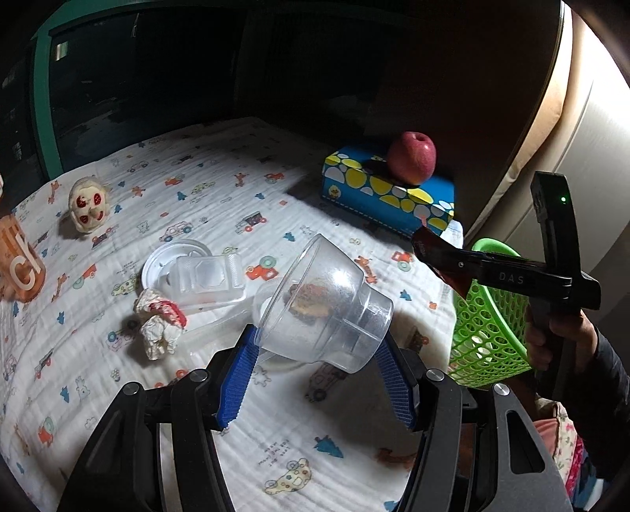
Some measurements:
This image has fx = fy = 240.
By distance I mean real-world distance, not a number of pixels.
the spot at pixel (122, 363) ↔ the spot at pixel (109, 274) distance: 13 cm.
distance from camera to the spot at pixel (316, 220): 39 cm.
the spot at pixel (437, 318) depth (from camera): 29 cm.
the spot at pixel (484, 433) vs the spot at pixel (312, 448) farther: The spot at pixel (312, 448).
line length the spot at pixel (484, 433) to the spot at pixel (233, 81): 88 cm.
deeper object, the spot at pixel (122, 363) vs the spot at pixel (233, 81): The spot at pixel (233, 81).
